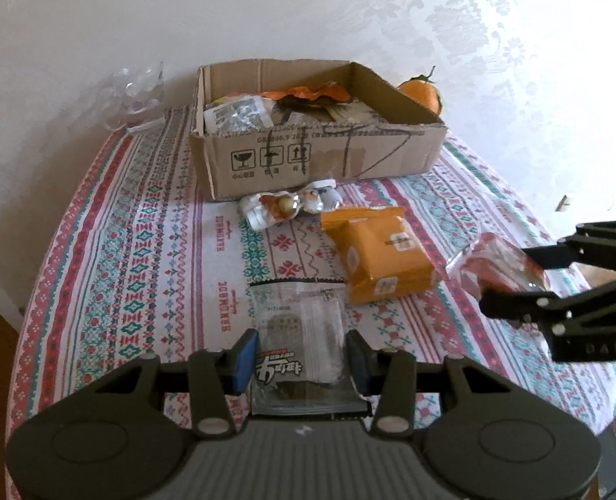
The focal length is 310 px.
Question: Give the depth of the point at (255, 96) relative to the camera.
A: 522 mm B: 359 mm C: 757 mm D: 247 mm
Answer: B

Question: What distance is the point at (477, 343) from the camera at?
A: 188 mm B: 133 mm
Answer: A

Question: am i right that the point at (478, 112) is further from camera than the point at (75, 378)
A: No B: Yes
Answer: B

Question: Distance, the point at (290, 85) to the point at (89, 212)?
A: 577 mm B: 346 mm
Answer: B

